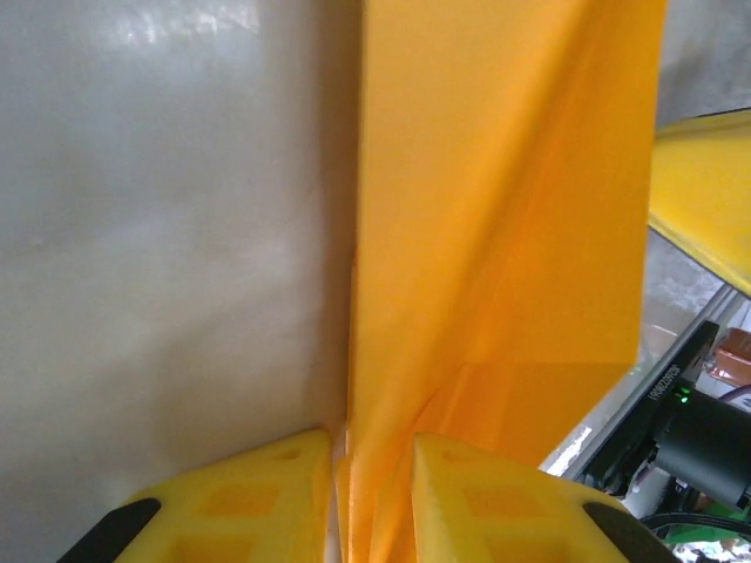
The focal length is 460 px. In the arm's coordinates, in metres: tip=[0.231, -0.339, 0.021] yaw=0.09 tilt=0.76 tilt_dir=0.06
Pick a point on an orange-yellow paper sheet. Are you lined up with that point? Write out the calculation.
Orange-yellow paper sheet: at (507, 120)
Spot straight below the gripper: (365, 448)
Error right in the picture: about 0.040 m
Error up in the picture: about 0.061 m
Picture right, in the arm's axes = (cos(yaw), sin(yaw)) = (cos(0.09), sin(0.09)) = (0.996, 0.090)
Picture up, in the arm's axes = (-sin(yaw), cos(yaw)) = (-0.090, 0.996)
Move = error right * picture right + error up * picture up = 0.040 * (0.996, 0.090) + 0.061 * (-0.090, 0.996) = (0.034, 0.064) m
New position = tip + move = (0.231, -0.339) + (0.034, 0.064) = (0.265, -0.275) m
Length of the move = sqrt(0.034^2 + 0.064^2) = 0.072 m
Lined up (within 0.02 m)? 0.072 >= 0.02, so no
